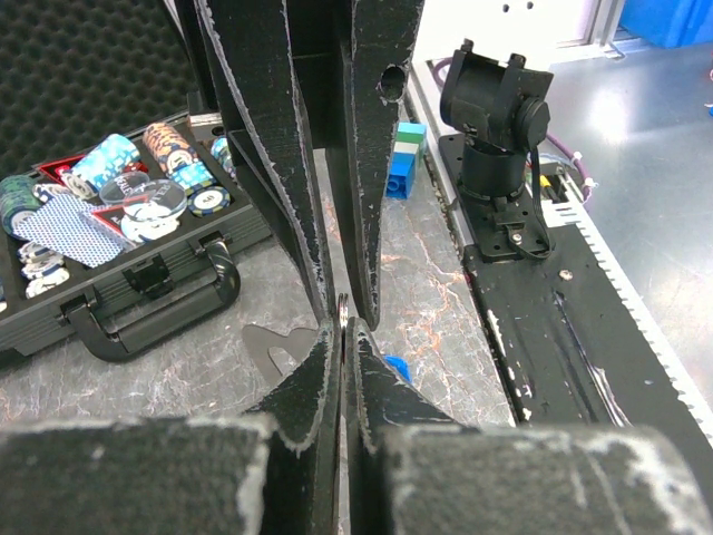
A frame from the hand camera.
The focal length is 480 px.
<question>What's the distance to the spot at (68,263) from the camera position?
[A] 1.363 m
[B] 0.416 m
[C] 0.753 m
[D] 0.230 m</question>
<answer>B</answer>
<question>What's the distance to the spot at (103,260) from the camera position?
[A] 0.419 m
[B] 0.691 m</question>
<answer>A</answer>
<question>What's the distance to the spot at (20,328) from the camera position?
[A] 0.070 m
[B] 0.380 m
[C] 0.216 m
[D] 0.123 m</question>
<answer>B</answer>
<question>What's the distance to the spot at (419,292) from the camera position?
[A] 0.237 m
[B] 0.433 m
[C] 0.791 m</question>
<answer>B</answer>
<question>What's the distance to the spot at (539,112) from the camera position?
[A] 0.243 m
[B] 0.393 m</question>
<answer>B</answer>
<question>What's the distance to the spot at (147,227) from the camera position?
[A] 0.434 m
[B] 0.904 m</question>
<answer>A</answer>
